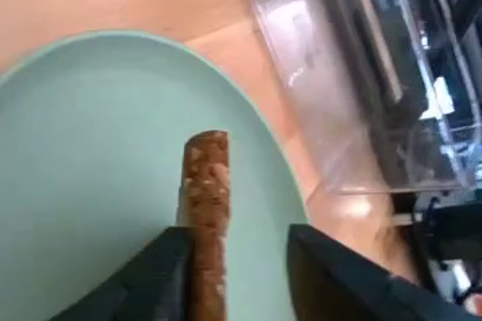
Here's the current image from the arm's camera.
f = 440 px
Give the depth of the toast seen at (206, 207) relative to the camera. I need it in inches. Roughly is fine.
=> 4
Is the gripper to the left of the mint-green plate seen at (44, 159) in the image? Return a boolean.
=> false
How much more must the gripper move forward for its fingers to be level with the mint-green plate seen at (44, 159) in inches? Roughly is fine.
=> 2
